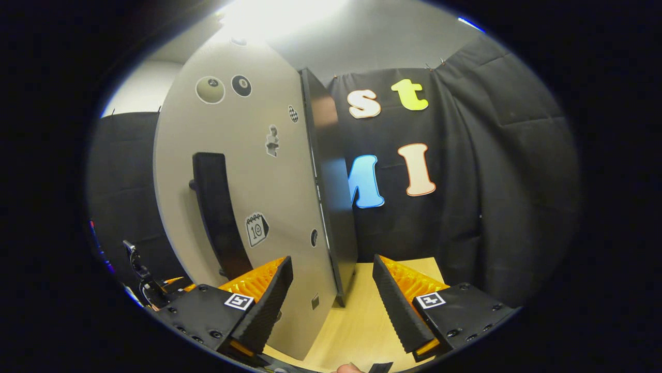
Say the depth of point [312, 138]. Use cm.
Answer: 39.3 cm.
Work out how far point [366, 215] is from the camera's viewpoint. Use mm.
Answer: 867 mm.
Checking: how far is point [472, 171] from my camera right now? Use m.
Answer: 0.606 m.
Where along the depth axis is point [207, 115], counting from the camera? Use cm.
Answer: 14.0 cm.
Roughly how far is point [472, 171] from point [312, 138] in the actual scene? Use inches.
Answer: 30.9 in.
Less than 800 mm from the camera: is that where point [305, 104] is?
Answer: Yes.
